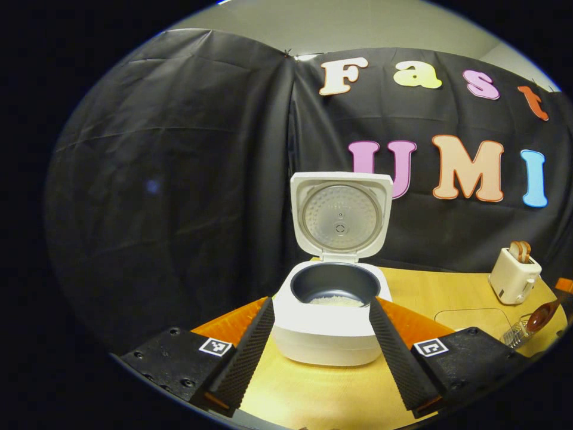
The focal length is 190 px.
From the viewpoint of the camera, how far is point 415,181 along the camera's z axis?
607 mm

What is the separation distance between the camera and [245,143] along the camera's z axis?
71.8 centimetres

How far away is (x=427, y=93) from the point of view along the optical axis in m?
0.463

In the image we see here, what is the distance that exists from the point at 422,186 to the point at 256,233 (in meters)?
0.733

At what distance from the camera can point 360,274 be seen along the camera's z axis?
15.88 inches

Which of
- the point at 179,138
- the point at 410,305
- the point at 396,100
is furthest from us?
the point at 396,100

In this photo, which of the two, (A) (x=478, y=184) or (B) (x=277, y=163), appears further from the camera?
(B) (x=277, y=163)

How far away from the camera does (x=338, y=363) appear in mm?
235

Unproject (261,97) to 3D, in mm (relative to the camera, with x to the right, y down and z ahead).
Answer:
(-144, -597, 710)

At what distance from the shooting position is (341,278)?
44.0cm

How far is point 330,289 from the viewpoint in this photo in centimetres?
45.3

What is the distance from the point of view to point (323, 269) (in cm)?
44.4

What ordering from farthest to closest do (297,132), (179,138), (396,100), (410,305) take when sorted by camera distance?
(297,132) > (396,100) > (179,138) > (410,305)

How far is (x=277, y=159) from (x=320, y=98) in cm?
42.8

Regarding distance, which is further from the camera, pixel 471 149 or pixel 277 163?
pixel 277 163

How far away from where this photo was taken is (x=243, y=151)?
2.367 ft

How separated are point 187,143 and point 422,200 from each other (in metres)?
0.886

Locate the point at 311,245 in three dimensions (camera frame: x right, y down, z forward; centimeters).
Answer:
(6.2, 8.7, 46.7)

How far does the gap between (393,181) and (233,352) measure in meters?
0.786

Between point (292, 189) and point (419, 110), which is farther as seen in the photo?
point (419, 110)

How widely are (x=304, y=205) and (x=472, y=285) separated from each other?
66.9 centimetres

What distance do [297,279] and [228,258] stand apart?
0.427 meters

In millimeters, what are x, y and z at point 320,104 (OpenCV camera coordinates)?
(135, -622, 784)
